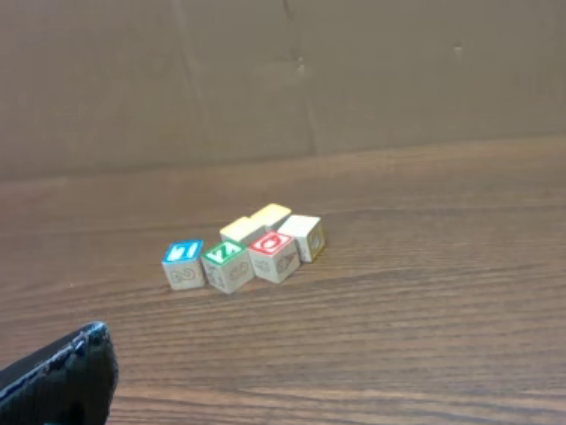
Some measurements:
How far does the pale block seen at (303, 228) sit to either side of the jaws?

Probably 0.042 metres to the left.

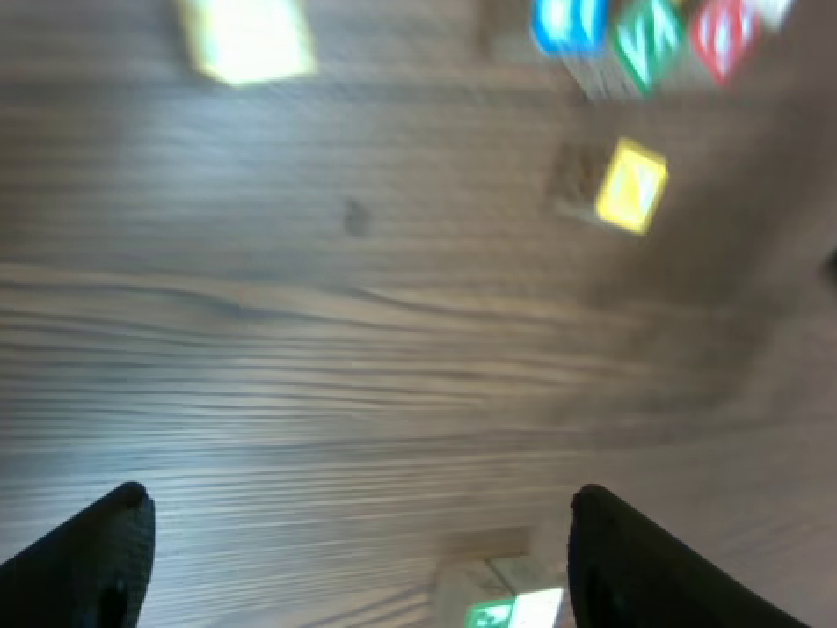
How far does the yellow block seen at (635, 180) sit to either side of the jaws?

Probably 0.117 metres to the right.

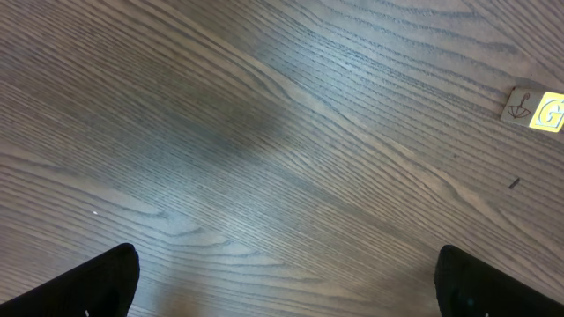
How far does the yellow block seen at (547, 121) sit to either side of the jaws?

Probably 0.219 metres to the right.

